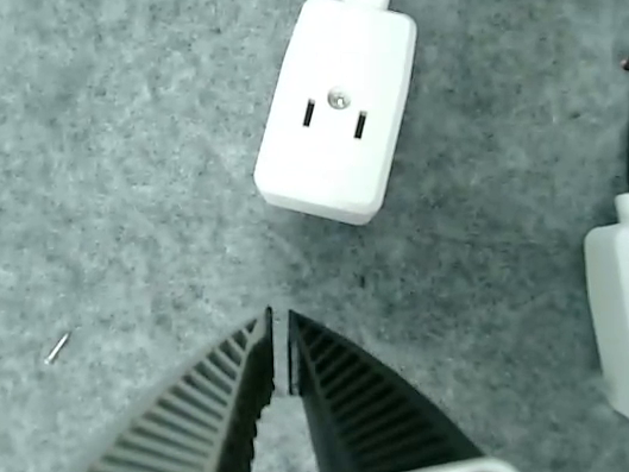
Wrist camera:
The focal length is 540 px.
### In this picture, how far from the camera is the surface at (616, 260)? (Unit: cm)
12.4 centimeters, roughly.

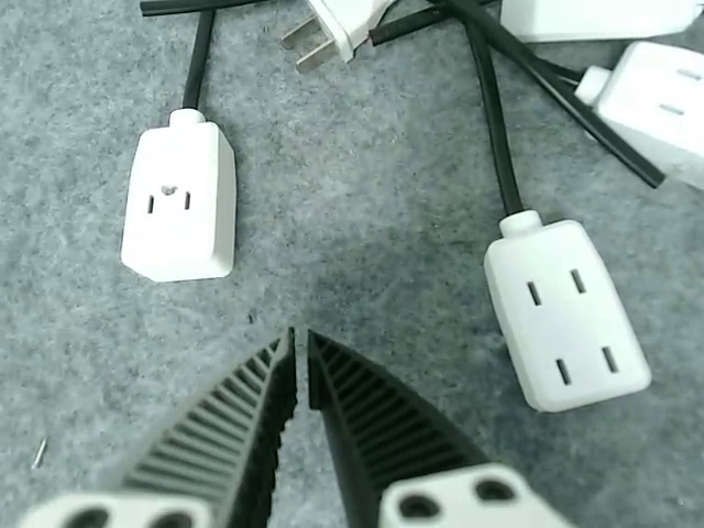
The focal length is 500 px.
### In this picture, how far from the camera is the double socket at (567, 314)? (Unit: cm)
13.3 centimeters, roughly.

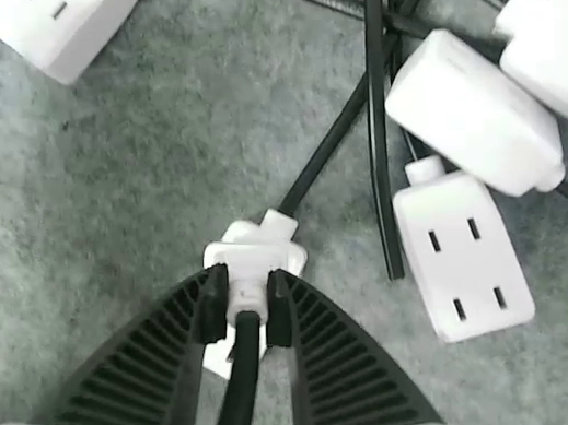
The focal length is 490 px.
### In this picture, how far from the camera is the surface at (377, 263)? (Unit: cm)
17.1 centimeters, roughly.

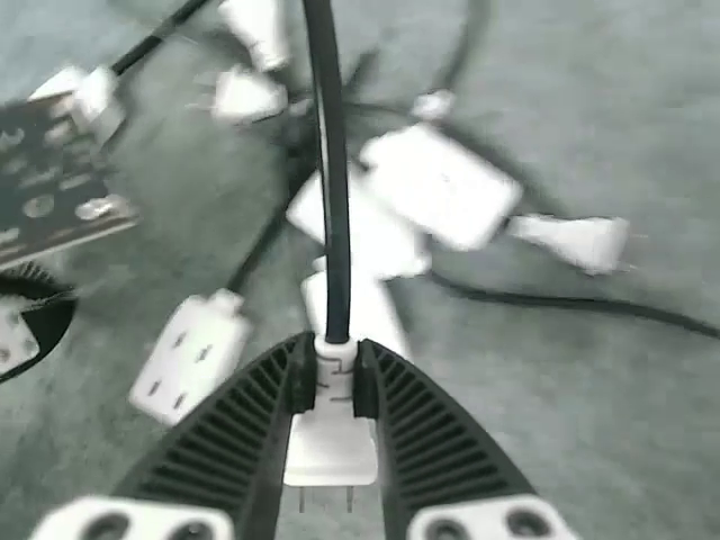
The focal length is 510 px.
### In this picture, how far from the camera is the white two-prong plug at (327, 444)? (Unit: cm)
13.0 centimeters, roughly.

